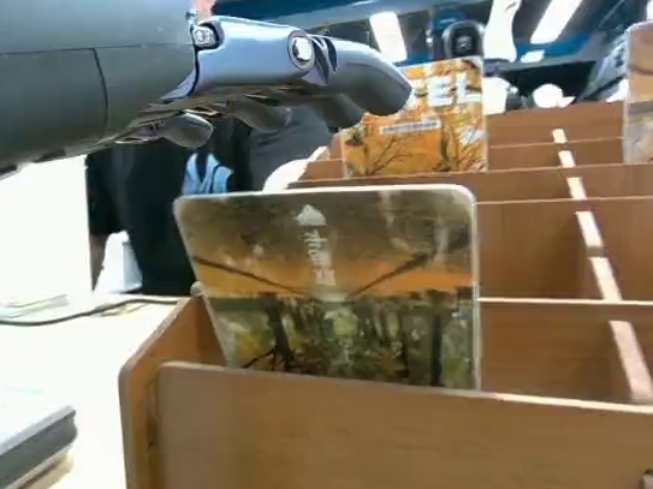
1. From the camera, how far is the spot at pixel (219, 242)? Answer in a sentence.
The estimated depth of the spot at pixel (219, 242) from the camera is 0.093 metres.
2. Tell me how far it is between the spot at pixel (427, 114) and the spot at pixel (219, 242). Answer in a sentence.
Between the spot at pixel (427, 114) and the spot at pixel (219, 242), the distance is 0.114 metres.
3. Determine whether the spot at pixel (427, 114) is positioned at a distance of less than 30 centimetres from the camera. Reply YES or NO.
YES
